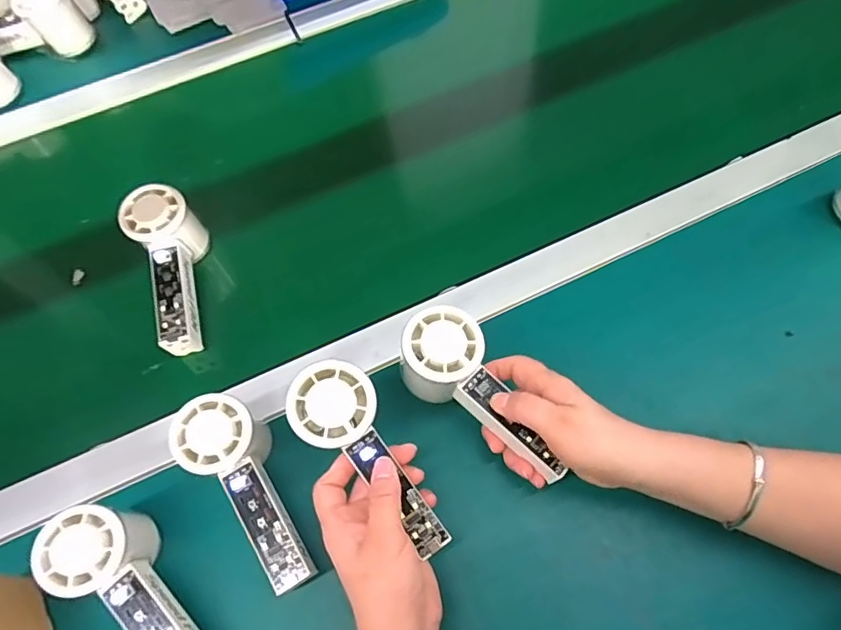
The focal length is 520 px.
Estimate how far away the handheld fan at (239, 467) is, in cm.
38.7
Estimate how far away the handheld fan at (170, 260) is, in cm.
47.8
